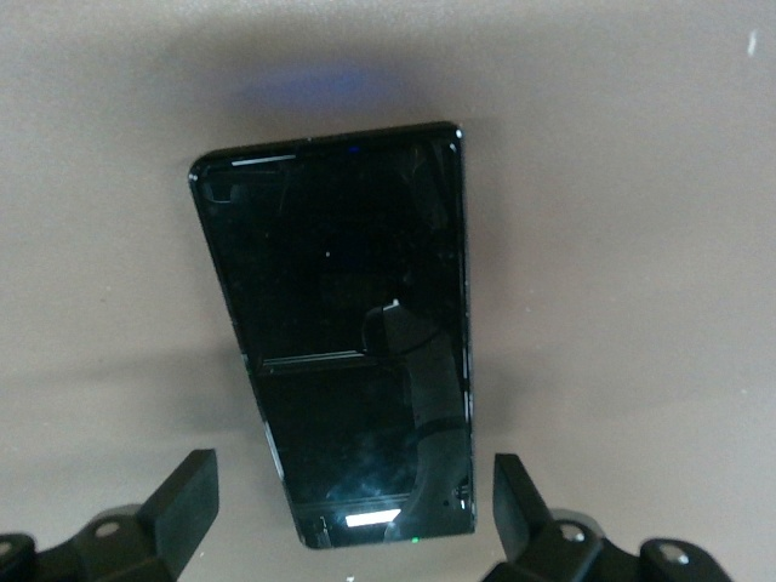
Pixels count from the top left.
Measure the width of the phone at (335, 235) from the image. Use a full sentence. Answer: In reality, the phone at (335, 235) is 69mm wide.
